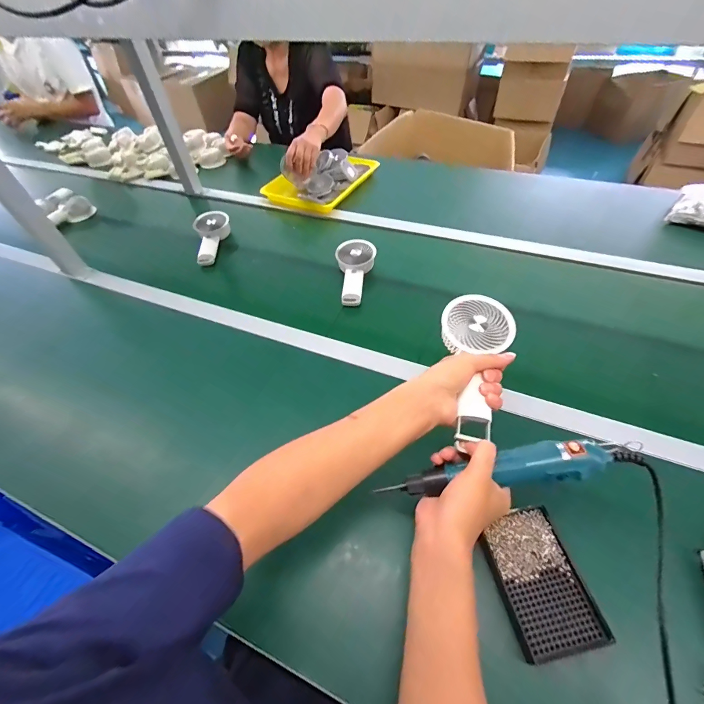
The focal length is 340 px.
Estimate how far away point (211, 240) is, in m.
0.845
